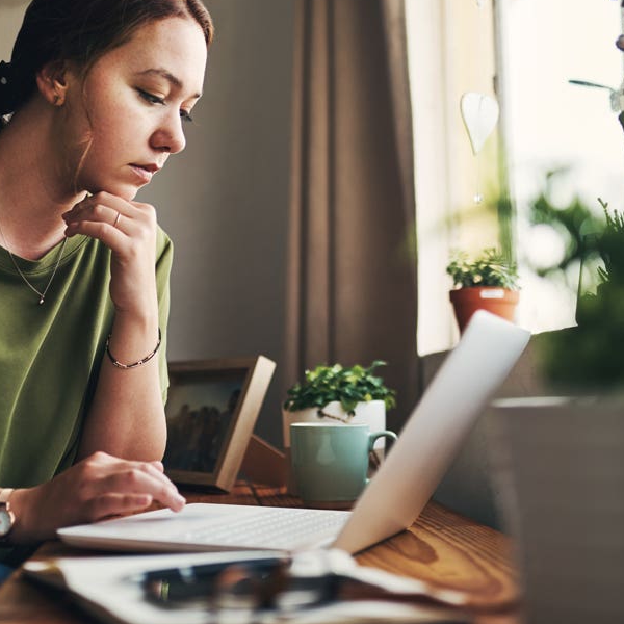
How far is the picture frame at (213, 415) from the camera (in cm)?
157.5
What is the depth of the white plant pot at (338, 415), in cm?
130.2
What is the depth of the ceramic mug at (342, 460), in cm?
112.7
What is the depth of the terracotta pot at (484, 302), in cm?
134.0
